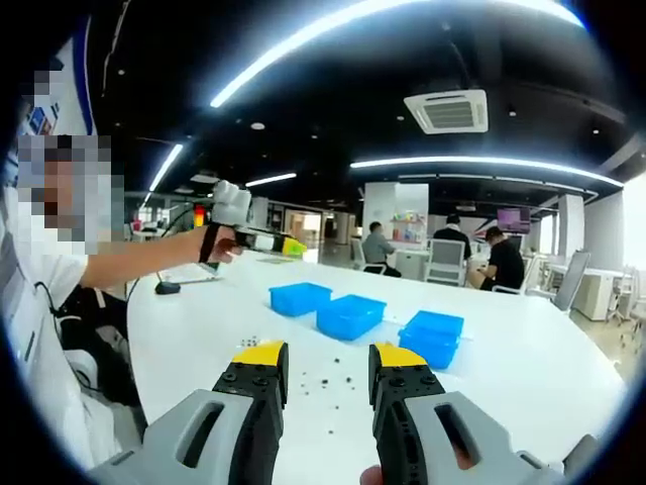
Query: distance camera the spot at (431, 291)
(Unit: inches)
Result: Depth: 33.9 in.
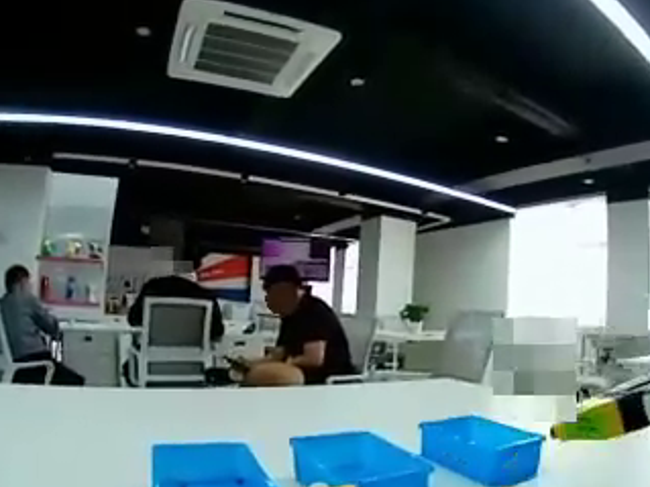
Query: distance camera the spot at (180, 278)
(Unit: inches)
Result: Depth: 105.1 in.
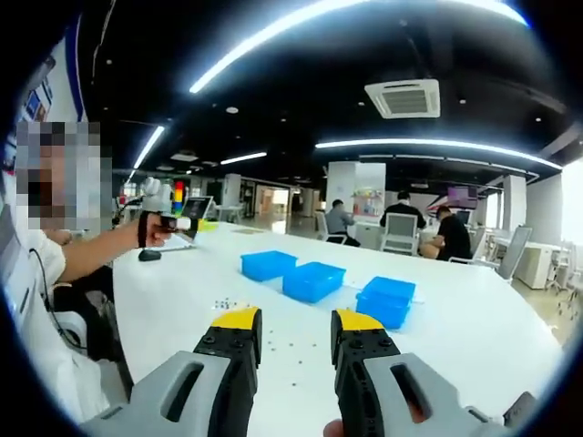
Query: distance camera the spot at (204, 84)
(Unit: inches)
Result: Depth: 75.6 in.
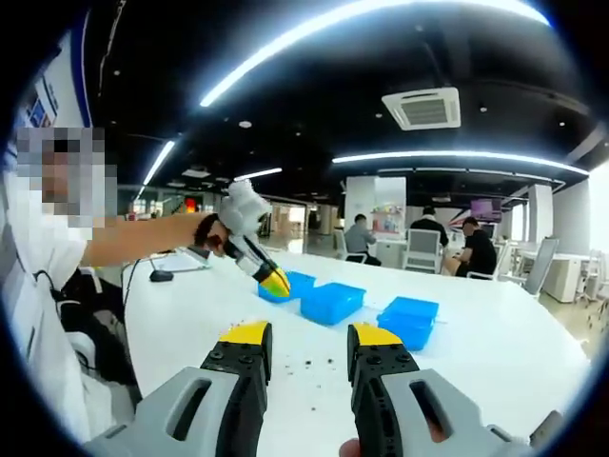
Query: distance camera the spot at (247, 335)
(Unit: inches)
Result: Depth: 3.5 in.
